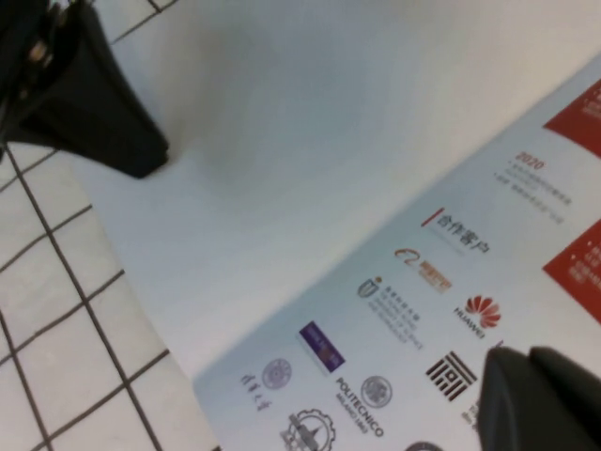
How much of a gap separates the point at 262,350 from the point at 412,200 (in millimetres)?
93

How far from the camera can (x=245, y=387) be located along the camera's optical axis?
23.1cm

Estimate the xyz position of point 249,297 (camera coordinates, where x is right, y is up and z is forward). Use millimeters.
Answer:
(-19, -28, 245)

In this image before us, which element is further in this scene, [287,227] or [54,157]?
[54,157]

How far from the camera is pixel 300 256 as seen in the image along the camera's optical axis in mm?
248

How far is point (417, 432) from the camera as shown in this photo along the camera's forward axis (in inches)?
8.12

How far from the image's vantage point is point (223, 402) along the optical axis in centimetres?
23.1

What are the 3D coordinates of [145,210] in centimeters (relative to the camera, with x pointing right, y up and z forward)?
(-7.4, 1.1, 28.2)

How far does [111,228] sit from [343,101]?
13.2cm

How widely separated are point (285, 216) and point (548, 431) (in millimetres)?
179

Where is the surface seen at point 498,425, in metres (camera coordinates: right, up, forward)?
(0.037, -0.035, 0.104)

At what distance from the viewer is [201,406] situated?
0.234 meters

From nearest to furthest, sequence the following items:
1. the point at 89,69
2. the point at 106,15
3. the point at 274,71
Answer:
the point at 89,69 → the point at 274,71 → the point at 106,15

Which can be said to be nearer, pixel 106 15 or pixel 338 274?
pixel 338 274

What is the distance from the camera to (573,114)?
249 mm

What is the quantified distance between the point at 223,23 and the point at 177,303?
171mm

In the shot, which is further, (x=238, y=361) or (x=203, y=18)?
(x=203, y=18)

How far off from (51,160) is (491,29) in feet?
0.791

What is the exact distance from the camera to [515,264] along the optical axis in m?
0.224

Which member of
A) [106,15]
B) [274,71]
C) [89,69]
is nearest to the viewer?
[89,69]

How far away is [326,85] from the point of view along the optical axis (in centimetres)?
28.2

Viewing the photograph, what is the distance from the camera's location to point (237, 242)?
255mm

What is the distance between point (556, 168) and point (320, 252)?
105 mm
